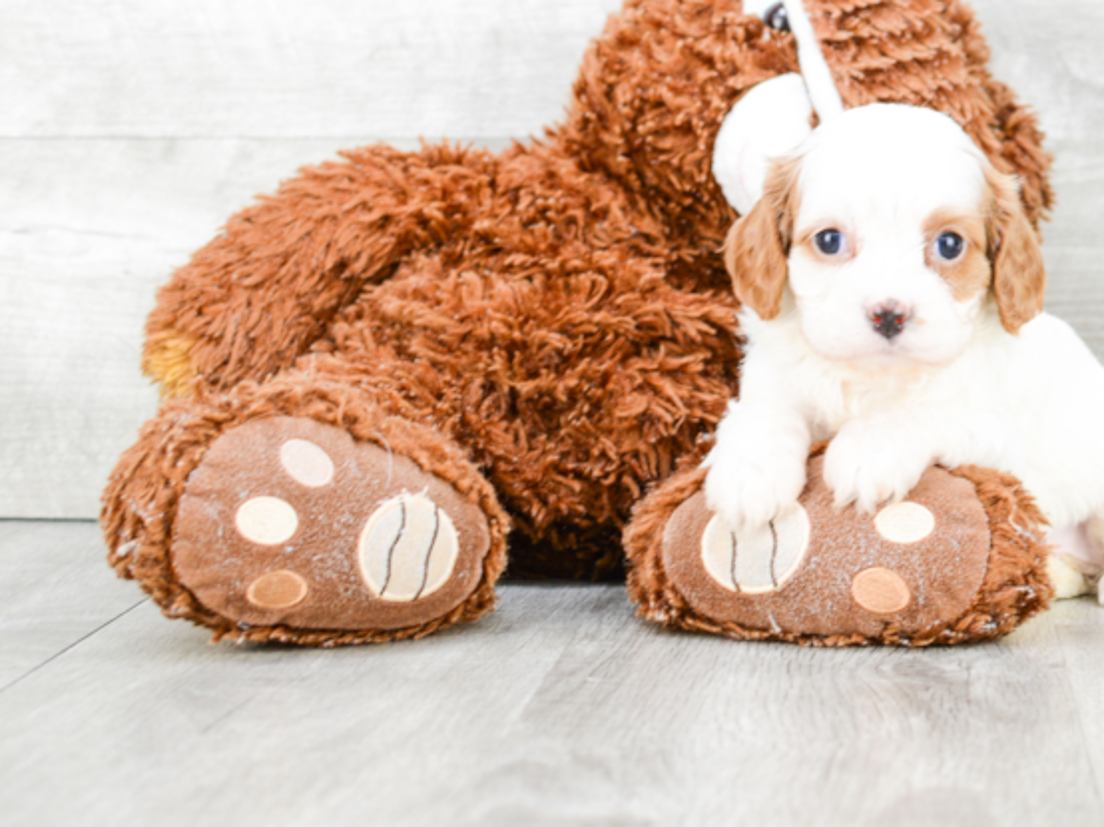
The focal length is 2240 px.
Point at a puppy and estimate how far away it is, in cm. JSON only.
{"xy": [941, 363], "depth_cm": 87.2}
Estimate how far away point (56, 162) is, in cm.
114.2
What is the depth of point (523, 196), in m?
0.987
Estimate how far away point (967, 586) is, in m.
0.873
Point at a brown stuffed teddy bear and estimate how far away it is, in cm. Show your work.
Position in the image: (564, 333)
Opposite edges: (126, 572), (1003, 86)
Apparent span = sqrt((1003 - 126)^2 + (572 - 86)^2) = 1003 px
Real span: about 42.8 cm
Depth = focal length * real span / apparent span = 2240 * 42.8 / 1003 = 95.6 cm
